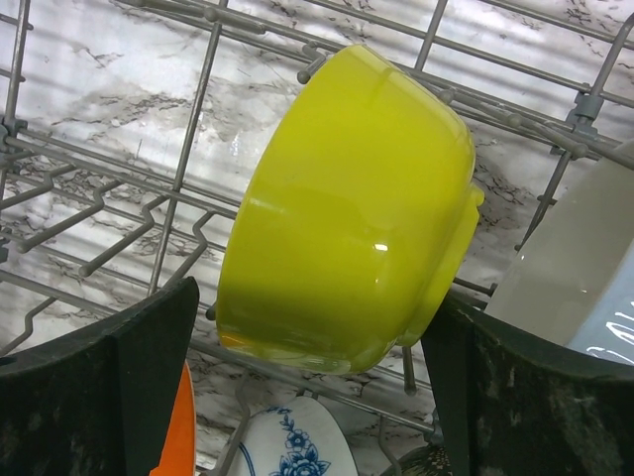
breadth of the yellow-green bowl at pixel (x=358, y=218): 6.4 cm
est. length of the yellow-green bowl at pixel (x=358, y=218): 9.4 cm
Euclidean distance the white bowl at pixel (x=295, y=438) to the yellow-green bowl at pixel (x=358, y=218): 14.1 cm
